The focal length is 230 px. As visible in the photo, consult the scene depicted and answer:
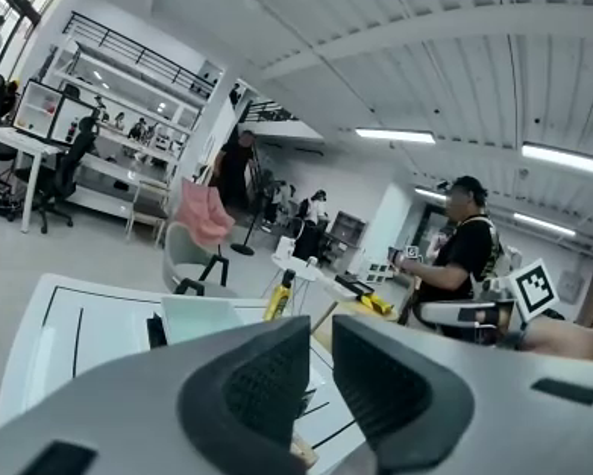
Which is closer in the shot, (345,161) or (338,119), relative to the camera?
(338,119)

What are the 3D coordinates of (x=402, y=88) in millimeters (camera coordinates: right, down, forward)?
(1235, -1734, 2171)

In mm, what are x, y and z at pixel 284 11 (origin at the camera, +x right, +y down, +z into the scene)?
(-176, -2258, 1668)

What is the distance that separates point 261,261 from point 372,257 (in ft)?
7.84

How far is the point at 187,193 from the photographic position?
2.71 metres

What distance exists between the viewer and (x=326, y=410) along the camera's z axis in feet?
1.58

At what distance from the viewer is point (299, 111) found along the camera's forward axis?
12.585 feet

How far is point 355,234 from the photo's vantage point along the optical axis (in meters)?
4.51

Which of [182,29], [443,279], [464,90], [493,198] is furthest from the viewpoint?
[493,198]

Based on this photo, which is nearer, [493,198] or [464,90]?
[464,90]

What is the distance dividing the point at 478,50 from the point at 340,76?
1604 millimetres

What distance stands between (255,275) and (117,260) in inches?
63.55

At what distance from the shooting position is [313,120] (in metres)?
4.06

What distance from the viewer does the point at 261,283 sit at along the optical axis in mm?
2878

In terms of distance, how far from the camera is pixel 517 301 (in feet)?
0.70

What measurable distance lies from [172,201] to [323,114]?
3050 mm

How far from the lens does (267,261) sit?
3690mm

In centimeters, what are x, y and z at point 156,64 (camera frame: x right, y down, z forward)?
(-470.5, -542.8, 565.1)

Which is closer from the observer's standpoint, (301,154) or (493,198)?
(493,198)

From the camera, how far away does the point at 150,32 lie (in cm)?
487.5

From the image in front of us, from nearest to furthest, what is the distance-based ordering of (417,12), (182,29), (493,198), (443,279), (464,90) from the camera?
1. (443,279)
2. (417,12)
3. (464,90)
4. (182,29)
5. (493,198)

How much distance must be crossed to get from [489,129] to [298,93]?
300.9cm

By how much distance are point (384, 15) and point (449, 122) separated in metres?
1.66
